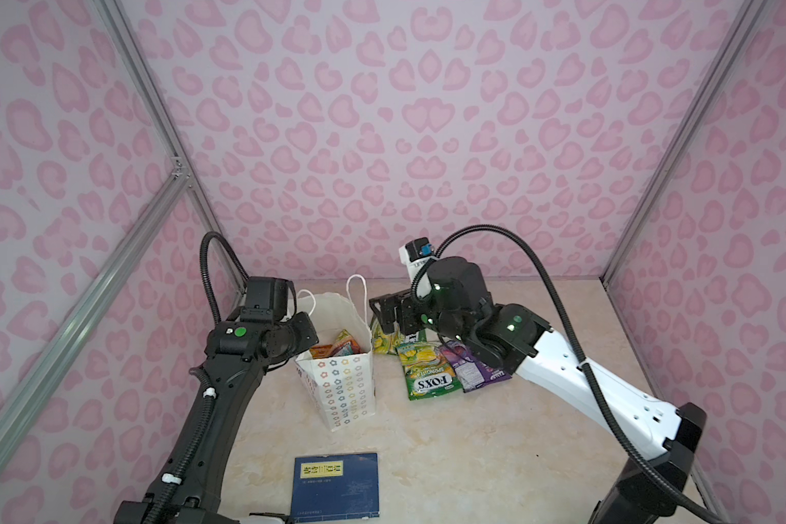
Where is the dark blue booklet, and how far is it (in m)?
(344, 479), 0.841 m
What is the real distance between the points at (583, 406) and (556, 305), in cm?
13.4
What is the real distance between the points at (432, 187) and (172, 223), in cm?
65.5
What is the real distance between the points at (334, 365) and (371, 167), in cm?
52.9
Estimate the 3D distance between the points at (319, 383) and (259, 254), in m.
0.596
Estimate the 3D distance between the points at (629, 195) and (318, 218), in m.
0.858
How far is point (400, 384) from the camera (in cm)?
99.8
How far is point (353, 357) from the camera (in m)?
0.739
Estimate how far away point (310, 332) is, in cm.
69.2
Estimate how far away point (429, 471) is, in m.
0.855
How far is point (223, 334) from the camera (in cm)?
51.4
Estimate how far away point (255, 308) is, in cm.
57.1
